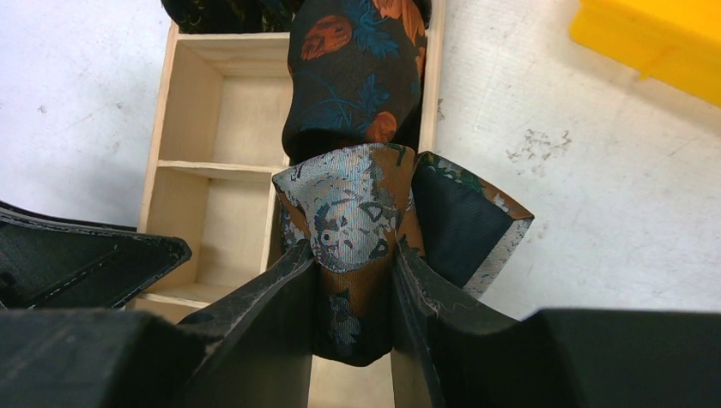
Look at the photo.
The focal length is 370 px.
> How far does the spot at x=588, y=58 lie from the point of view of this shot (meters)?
~0.227 meters
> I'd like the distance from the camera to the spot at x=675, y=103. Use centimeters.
~21.6 centimeters
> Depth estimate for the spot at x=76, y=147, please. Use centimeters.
~28.6 centimeters
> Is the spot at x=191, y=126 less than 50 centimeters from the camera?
yes
